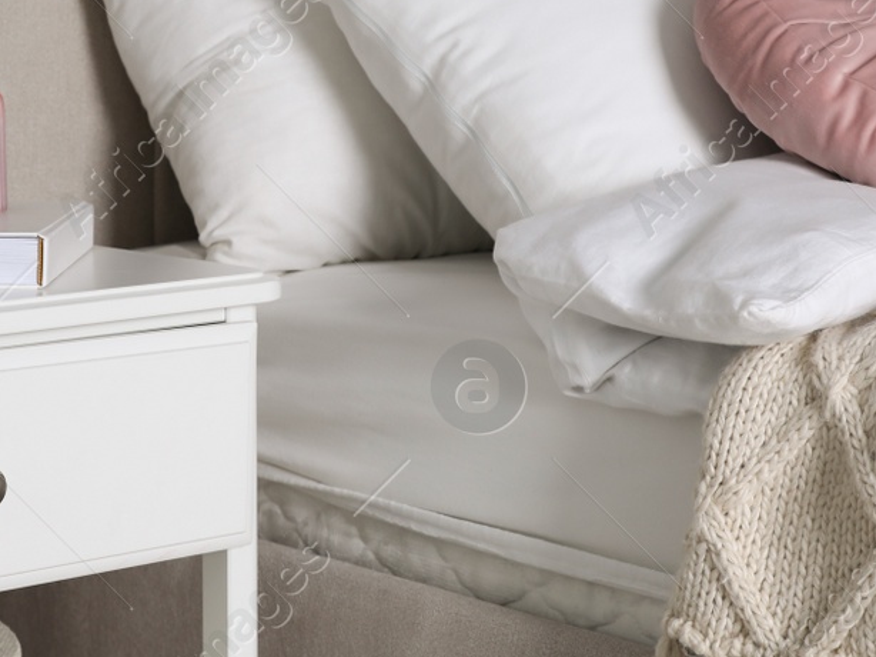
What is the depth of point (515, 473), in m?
1.29
